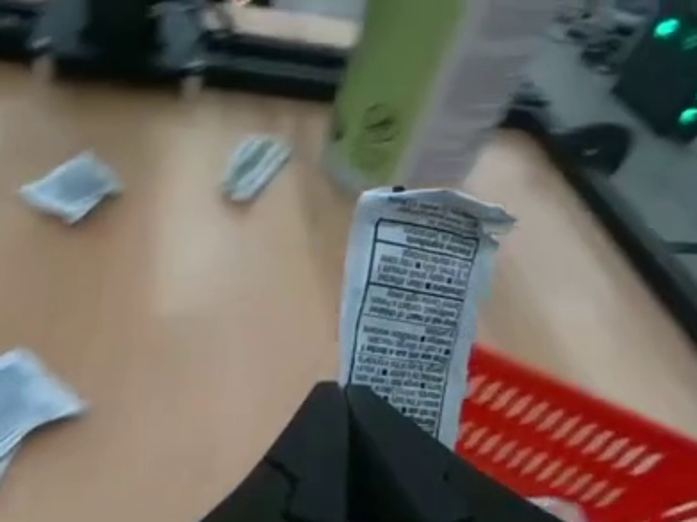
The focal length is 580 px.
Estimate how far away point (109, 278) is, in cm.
30.9
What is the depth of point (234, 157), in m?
0.40
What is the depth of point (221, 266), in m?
0.34
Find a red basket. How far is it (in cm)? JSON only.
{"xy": [569, 448], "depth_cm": 25.7}
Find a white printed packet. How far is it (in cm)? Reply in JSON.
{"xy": [423, 230], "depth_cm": 11.1}
